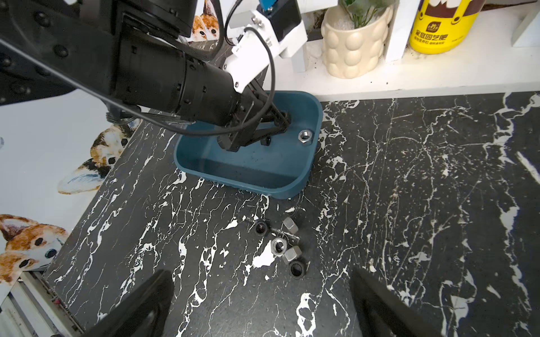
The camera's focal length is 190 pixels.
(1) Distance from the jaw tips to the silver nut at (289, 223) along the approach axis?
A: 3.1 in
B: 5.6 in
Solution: B
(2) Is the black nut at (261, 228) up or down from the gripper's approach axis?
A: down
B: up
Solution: A
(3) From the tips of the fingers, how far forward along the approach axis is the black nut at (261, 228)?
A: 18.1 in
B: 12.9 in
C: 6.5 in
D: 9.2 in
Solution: C
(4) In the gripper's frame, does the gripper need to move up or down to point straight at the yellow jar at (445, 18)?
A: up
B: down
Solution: A
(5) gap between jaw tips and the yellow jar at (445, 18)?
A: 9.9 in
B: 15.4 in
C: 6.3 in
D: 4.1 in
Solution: B
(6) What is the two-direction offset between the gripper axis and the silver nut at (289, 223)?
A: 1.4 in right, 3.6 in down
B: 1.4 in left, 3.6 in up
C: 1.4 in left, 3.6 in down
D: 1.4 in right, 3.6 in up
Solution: A
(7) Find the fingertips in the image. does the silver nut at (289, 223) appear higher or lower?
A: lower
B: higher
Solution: B
